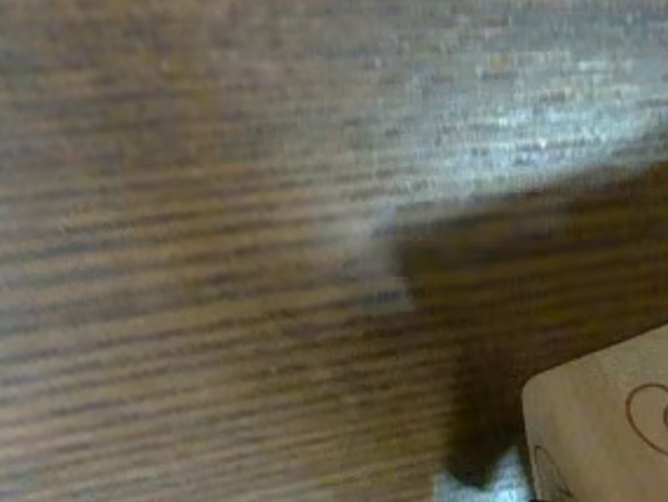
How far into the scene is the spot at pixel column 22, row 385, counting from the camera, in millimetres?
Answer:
72 mm.
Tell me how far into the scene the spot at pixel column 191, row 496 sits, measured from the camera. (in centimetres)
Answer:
8.4 cm.
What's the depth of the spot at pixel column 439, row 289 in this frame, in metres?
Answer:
0.076 m.
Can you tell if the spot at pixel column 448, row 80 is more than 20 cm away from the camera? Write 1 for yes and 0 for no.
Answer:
0
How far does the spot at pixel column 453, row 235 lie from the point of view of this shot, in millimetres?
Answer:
73 mm.
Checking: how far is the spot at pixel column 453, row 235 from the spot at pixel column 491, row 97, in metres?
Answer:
0.014 m.
